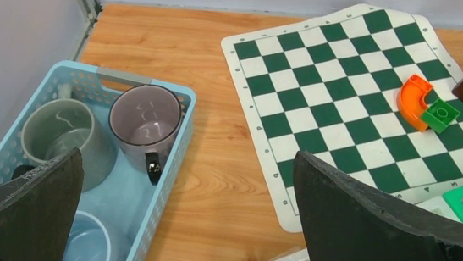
* **width across the grey mug near (146, 112):** 87 mm
* **the blue basket range from camera:** 471 mm
